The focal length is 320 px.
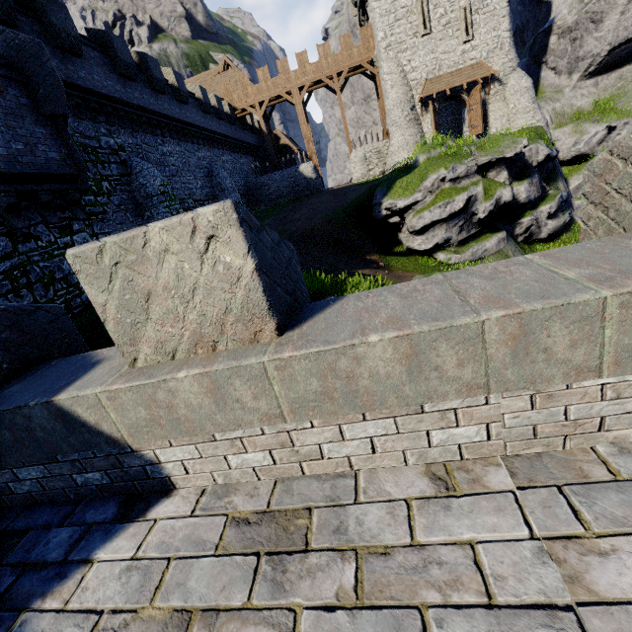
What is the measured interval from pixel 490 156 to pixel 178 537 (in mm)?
22664

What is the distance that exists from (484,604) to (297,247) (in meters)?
16.6

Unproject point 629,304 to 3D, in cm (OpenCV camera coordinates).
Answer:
(164, -6, 165)

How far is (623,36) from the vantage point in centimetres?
2553

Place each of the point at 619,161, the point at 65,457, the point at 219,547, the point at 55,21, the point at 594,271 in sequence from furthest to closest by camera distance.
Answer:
the point at 55,21 → the point at 65,457 → the point at 619,161 → the point at 219,547 → the point at 594,271

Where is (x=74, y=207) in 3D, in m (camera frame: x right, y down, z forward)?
(-7.52, -3.37, 9.84)

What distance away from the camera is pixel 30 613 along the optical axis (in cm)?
203

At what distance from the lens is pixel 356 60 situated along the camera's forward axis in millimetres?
29125

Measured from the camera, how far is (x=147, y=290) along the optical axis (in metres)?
2.26

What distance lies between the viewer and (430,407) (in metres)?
2.05

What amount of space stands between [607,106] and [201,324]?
39771 millimetres

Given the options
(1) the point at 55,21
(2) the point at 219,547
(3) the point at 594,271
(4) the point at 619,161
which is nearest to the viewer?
(3) the point at 594,271

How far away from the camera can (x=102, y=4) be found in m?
75.9

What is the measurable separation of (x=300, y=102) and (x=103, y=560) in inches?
1440

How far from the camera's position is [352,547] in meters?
1.89

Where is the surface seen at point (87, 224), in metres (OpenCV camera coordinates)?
(-9.84, -3.93, 13.60)

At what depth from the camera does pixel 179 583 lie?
6.38 ft

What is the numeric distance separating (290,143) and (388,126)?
17490 mm

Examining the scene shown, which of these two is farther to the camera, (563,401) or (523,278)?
(523,278)

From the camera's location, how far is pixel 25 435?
2.62 metres

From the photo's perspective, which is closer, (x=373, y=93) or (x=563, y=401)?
(x=563, y=401)

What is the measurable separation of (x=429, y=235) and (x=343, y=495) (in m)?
17.9
